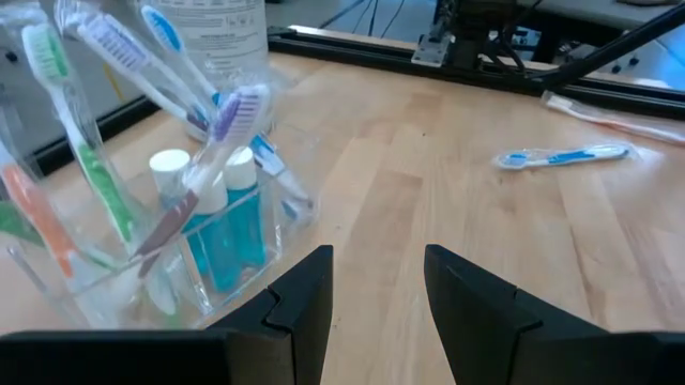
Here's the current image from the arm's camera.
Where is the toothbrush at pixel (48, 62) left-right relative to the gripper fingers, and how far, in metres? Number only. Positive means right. -0.164
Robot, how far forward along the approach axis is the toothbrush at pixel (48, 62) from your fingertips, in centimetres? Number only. 9.3
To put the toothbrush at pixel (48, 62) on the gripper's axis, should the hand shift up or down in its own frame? up
